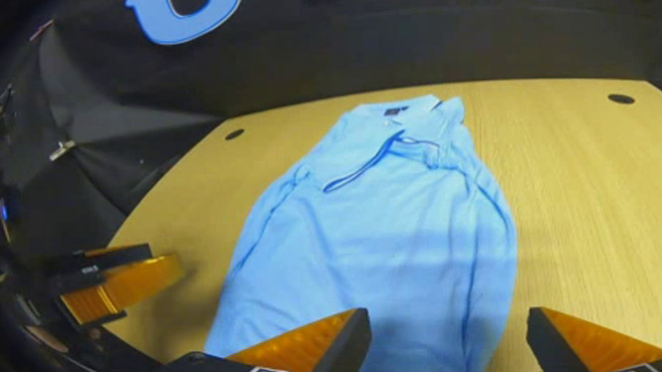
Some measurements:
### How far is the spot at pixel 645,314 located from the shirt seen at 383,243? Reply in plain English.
roughly 29.0 cm

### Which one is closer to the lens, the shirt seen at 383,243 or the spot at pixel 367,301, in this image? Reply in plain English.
The nearer one is the spot at pixel 367,301.

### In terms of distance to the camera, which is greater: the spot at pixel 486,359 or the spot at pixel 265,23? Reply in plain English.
The spot at pixel 265,23 is deeper.

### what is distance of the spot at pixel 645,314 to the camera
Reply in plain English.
It's roughly 12.2 cm from the lens.

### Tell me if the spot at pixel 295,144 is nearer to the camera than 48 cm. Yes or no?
no

